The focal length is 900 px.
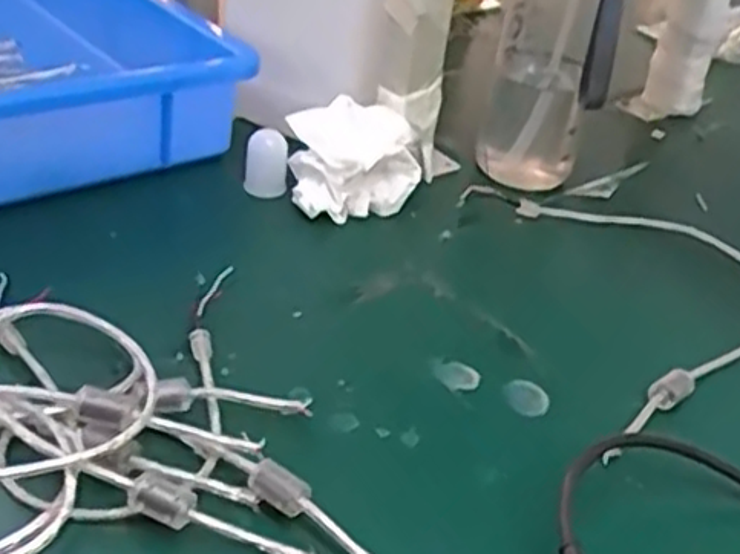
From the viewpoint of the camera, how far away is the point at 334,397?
45.8cm

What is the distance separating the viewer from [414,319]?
1.702 feet

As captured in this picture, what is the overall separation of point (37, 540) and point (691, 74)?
0.664 meters

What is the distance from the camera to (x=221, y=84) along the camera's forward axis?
23.76 inches

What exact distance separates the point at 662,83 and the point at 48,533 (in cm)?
64.7

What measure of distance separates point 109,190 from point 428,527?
1.019ft

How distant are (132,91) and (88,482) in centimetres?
26.5

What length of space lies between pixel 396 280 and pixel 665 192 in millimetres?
264

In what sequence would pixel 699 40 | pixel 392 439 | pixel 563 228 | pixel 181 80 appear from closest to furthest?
pixel 392 439 < pixel 181 80 < pixel 563 228 < pixel 699 40

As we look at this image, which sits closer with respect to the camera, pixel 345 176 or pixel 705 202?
pixel 345 176

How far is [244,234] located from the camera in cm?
58.6

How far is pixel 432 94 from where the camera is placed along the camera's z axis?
0.619 metres

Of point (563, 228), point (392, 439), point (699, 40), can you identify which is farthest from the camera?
point (699, 40)

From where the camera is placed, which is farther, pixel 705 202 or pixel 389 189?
pixel 705 202

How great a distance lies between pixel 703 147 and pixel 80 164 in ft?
1.673

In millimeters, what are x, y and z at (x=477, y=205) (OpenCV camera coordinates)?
(73, -49, 612)

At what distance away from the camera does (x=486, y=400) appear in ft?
1.571

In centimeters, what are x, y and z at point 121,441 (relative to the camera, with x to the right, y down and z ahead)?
(-10.7, 7.1, 38.7)

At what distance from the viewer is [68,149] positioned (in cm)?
54.4

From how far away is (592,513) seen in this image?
17.82 inches

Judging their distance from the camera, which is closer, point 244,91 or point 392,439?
point 392,439

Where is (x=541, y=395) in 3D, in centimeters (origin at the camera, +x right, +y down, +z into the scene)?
(9.3, 6.4, 48.5)

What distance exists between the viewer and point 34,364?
1.473 feet
